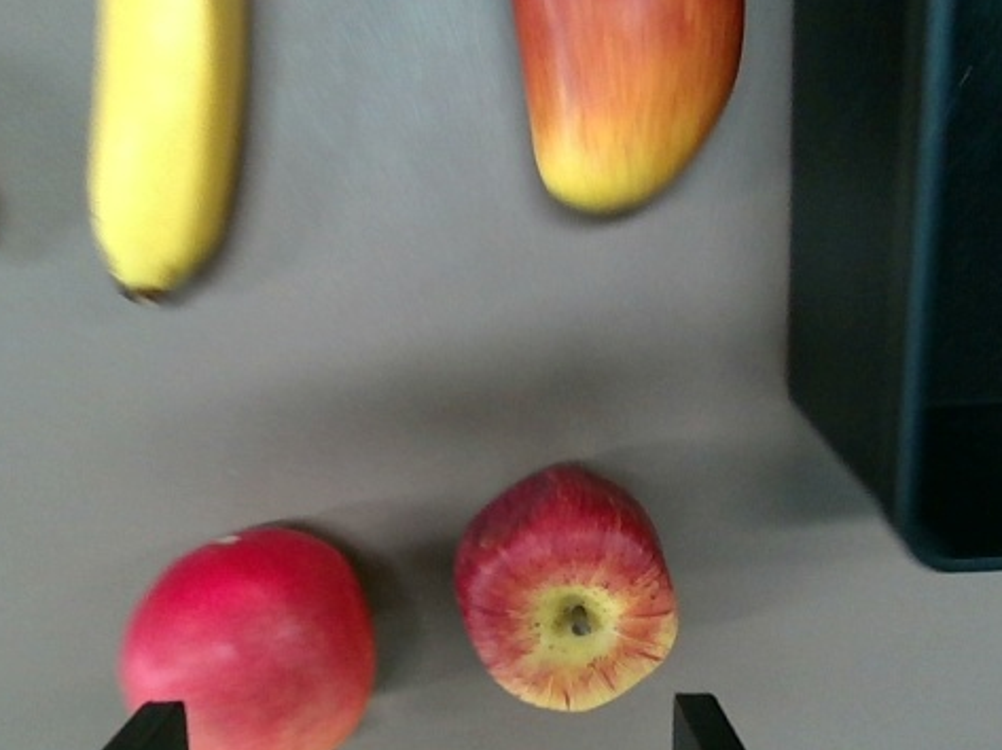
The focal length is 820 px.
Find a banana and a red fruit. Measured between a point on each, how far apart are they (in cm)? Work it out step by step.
Banana: at (170, 79), depth ≈ 22.0 cm
Red fruit: at (248, 655), depth ≈ 23.5 cm
Offset across the image ≈ 16.1 cm
Depth offset = 23.5 - 22.0 = 1.5 cm
Total distance = sqrt(offset across the image^2 + depth offset^2) = sqrt(16.1^2 + 1.5^2) = 16.2 cm
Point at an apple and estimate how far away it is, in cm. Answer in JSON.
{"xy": [566, 590], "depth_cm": 23.5}
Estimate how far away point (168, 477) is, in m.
0.288
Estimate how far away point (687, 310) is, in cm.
27.3
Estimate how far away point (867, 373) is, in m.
0.204
